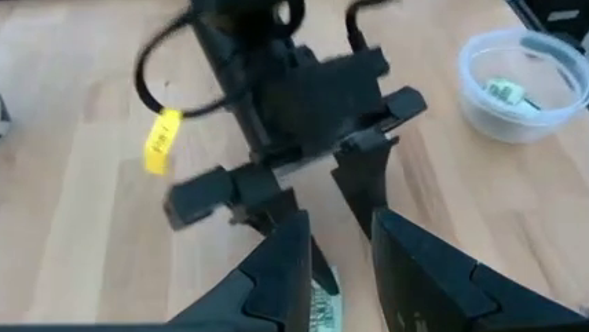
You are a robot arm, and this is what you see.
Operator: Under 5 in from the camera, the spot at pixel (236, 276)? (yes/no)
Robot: yes
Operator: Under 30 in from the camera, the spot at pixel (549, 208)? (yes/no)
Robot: yes
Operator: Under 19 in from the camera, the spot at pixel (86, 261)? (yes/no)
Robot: yes
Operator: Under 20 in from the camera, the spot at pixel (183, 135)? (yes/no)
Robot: yes
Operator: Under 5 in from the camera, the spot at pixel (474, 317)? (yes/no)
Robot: yes
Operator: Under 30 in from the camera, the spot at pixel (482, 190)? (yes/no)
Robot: yes
